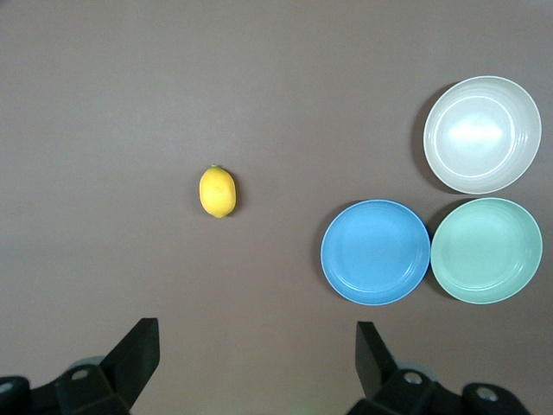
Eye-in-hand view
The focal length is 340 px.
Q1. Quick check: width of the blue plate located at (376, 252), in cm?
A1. 19.7 cm

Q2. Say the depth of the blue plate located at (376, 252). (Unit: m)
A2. 0.624 m

